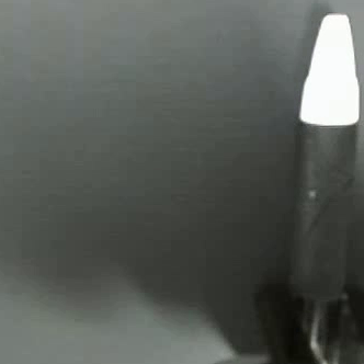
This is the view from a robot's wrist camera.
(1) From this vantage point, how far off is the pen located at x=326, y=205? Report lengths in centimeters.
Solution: 16.1
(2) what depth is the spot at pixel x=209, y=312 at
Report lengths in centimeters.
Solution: 17.0
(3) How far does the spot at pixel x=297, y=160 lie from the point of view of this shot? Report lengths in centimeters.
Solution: 16.2
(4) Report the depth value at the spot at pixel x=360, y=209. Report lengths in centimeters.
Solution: 16.5
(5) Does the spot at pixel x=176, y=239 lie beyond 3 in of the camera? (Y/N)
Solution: Y
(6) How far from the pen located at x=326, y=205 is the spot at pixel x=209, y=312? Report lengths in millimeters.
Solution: 34
